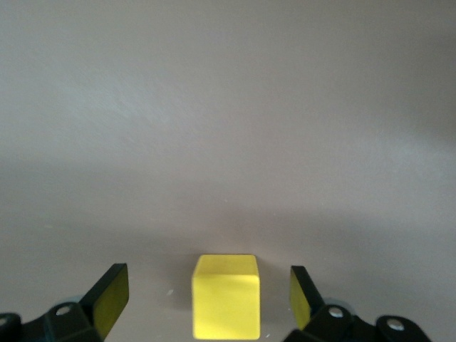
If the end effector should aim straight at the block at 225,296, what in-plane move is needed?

Right by 0.3 inches, then down by 1.5 inches.

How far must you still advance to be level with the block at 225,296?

1.5 inches.

